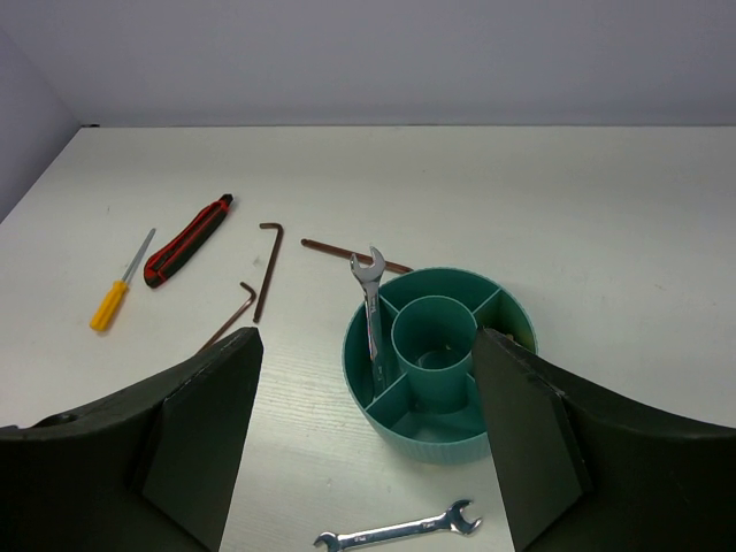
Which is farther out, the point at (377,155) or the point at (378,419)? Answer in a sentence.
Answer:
The point at (377,155) lies farther out.
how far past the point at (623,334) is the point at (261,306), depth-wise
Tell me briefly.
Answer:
10.0 cm, approximately.
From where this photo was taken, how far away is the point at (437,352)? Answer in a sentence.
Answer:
The point at (437,352) sits about 40.9 cm away.
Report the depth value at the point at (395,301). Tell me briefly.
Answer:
About 39.4 cm from the camera.
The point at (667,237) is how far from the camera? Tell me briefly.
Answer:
Roughly 46.3 cm from the viewpoint.
